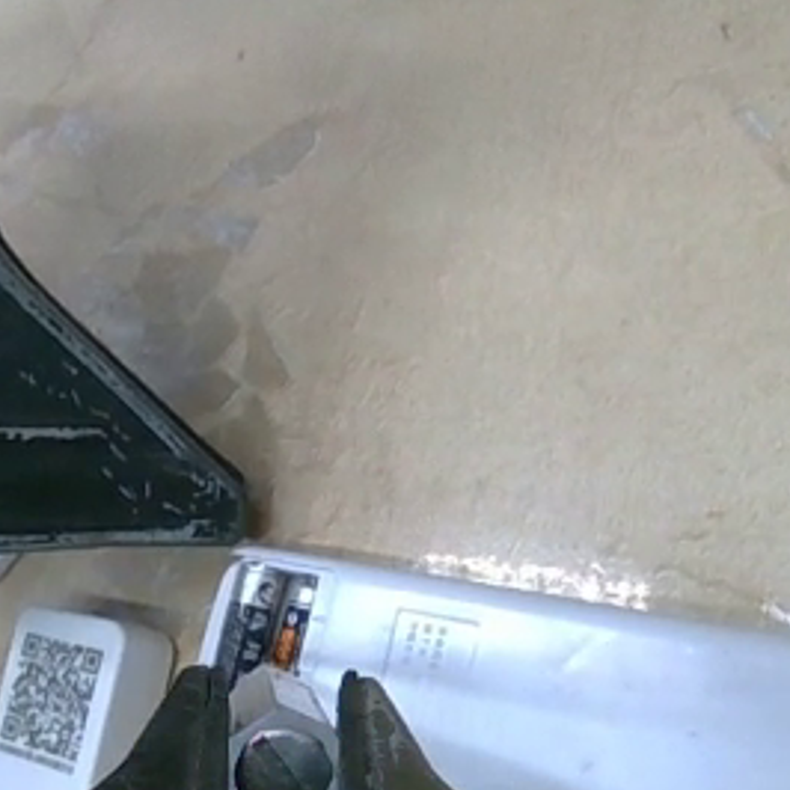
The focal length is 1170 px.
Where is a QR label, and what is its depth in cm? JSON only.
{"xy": [54, 678], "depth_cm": 26.8}
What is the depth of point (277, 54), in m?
0.301
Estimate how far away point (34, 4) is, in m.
0.361
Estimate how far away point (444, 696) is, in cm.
21.9
